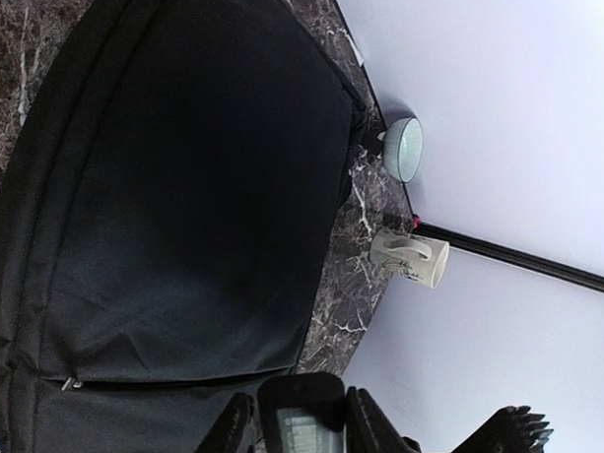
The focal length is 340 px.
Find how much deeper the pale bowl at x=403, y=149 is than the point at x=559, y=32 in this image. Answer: Measured from the camera, the pale bowl at x=403, y=149 sits behind the point at x=559, y=32 by 26.0 centimeters.
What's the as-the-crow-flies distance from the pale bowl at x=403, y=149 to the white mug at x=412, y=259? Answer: The segment joining the pale bowl at x=403, y=149 and the white mug at x=412, y=259 has a length of 19.8 centimeters.
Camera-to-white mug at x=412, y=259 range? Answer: The estimated depth of the white mug at x=412, y=259 from the camera is 58.9 centimeters.
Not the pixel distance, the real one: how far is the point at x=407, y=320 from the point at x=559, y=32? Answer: As the crow flies, the point at x=407, y=320 to the point at x=559, y=32 is 71.7 centimeters.
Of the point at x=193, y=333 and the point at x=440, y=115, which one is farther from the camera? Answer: Measured from the camera, the farther of the point at x=440, y=115 and the point at x=193, y=333 is the point at x=440, y=115.
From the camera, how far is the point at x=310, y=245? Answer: The depth of the point at x=310, y=245 is 30.0 centimeters.
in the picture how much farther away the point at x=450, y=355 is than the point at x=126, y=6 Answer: Taking the point at x=126, y=6 as the reference, the point at x=450, y=355 is farther away by 58.7 centimeters.
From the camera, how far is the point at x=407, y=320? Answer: The point at x=407, y=320 is at a depth of 81.5 centimeters.
